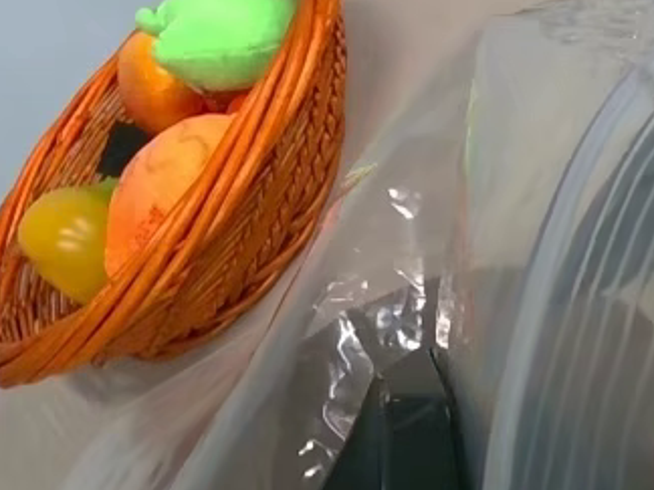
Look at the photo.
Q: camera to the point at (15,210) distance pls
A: Roughly 19.0 inches
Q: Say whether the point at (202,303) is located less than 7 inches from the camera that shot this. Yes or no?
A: No
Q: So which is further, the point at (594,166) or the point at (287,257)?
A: The point at (287,257)
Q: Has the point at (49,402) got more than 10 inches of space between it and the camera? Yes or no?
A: Yes
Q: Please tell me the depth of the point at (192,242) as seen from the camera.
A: Roughly 11.9 inches
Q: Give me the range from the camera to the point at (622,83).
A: Roughly 3.5 inches
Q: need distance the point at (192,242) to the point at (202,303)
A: Roughly 1.7 inches
